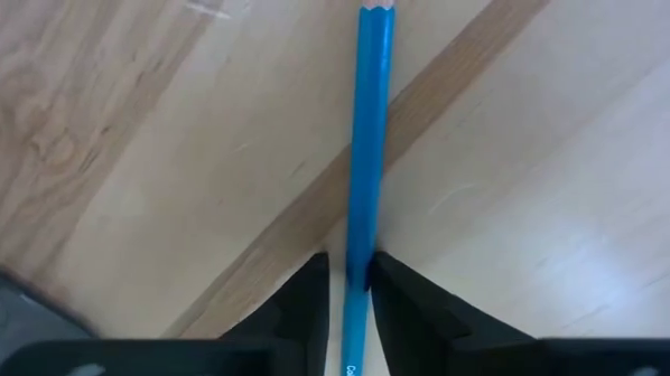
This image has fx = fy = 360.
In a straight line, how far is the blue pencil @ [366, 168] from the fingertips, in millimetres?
38
